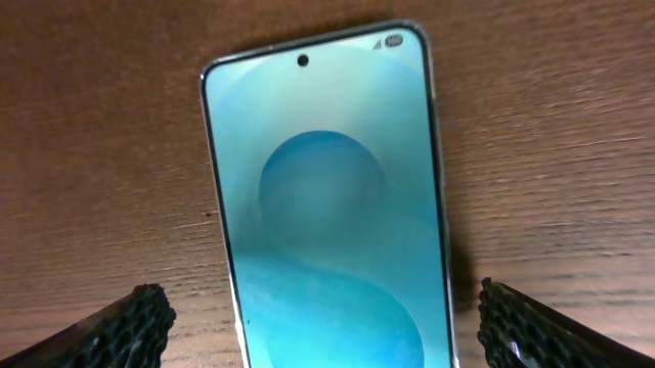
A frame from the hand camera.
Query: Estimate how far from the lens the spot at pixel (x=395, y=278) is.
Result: 3.9 inches.
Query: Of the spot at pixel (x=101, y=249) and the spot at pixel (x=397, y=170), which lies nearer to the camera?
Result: The spot at pixel (x=397, y=170).
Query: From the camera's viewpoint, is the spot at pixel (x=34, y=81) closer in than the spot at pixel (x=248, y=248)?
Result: Nope.
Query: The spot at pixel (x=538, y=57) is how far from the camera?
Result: 3.6 inches.
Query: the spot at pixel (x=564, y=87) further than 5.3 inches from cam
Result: Nope.
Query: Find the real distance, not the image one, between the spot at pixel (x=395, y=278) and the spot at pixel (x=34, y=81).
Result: 6.1 inches.
